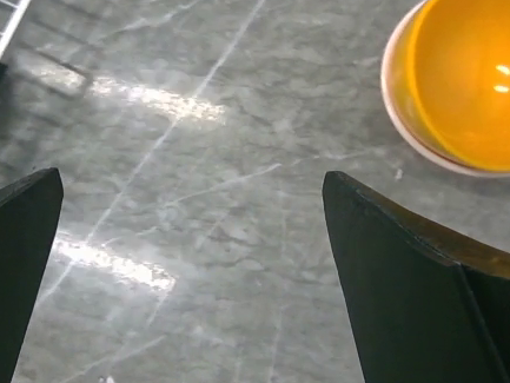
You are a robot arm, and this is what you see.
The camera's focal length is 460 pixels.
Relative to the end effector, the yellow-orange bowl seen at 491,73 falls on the right.
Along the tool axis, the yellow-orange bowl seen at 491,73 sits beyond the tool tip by 12.9 centimeters.
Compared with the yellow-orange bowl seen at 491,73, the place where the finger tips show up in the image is lower.
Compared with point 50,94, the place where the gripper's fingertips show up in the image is lower.
